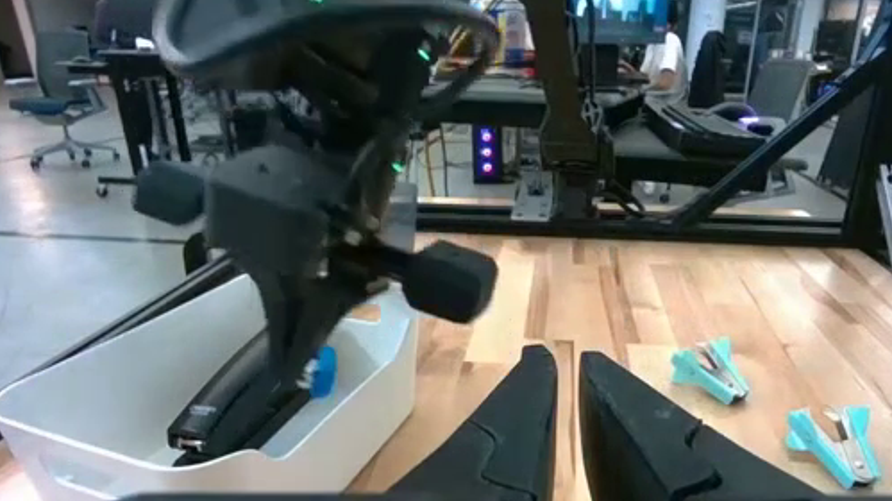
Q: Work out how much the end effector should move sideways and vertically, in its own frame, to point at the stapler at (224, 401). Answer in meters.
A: You'd move 0.18 m left and 0.13 m down.
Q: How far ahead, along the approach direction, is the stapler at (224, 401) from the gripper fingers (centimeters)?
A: I'd say 20 cm.
